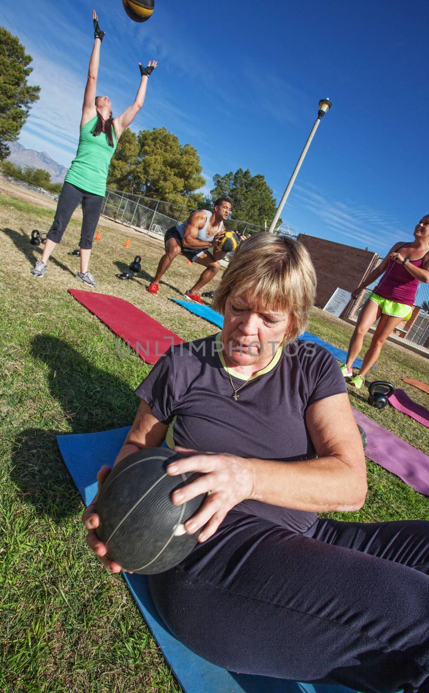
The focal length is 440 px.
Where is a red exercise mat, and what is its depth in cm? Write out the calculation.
Location: (129, 324)
Endpoints: (69, 289), (166, 348)
Size in the image = sqrt((166 - 69)^2 + (348 - 289)^2) = 114 px
True size: about 70.5 cm
Depth = focal length * true size / size in the image = 440 * 70.5 / 114 = 272.1 cm
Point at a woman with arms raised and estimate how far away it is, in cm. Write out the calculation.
Location: (91, 161)
Endpoints: (41, 276), (93, 10)
Size in the image = sqrt((93 - 41)^2 + (276 - 10)^2) = 271 px
True size: about 186.0 cm
Depth = focal length * true size / size in the image = 440 * 186.0 / 271 = 302.0 cm
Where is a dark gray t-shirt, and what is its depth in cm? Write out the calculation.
Location: (246, 418)
Endpoints: (146, 378), (306, 428)
Size in the image = sqrt((306 - 146)^2 + (428 - 378)^2) = 168 px
True size: about 45.1 cm
Depth = focal length * true size / size in the image = 440 * 45.1 / 168 = 118.1 cm
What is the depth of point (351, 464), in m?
1.138
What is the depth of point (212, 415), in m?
1.178
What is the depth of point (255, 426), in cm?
116.1
